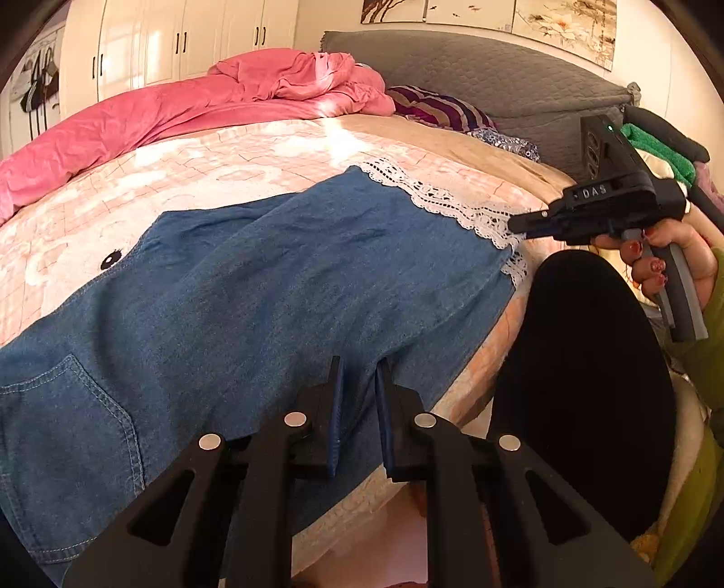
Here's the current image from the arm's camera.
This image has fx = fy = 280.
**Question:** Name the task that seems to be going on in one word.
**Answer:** Folding

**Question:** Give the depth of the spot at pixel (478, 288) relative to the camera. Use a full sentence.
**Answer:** Along the camera's viewing axis, the spot at pixel (478, 288) is 19.8 cm out.

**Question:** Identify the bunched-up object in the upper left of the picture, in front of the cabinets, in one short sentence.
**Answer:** It is a pink duvet.

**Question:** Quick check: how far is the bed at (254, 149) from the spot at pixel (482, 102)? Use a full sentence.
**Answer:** The bed at (254, 149) and the spot at pixel (482, 102) are 122.2 cm apart.

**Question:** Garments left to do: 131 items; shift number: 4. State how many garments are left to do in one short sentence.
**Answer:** There are 131 items left to do.

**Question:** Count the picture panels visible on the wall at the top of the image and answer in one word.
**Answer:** Three

